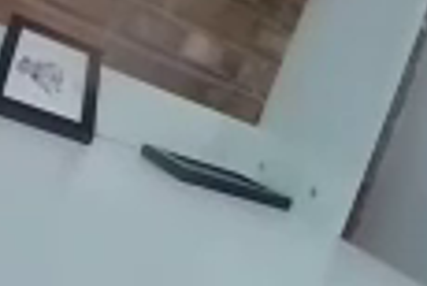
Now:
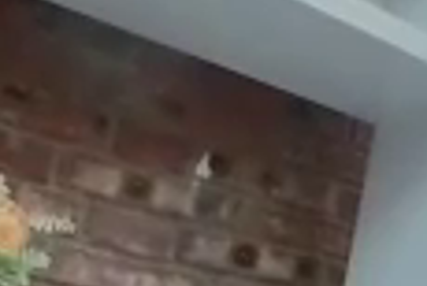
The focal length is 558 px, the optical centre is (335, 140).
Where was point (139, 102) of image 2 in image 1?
out of view
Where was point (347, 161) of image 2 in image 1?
out of view
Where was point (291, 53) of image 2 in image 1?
out of view
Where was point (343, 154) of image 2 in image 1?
out of view
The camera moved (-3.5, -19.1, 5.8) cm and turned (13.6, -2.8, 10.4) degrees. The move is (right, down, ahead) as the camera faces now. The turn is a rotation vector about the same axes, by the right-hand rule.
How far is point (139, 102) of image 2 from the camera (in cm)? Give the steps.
In image 1: out of view, so can't triangulate
Estimated depth ≈ 70.3 cm
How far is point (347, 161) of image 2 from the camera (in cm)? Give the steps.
In image 1: out of view, so can't triangulate
Estimated depth ≈ 87.2 cm
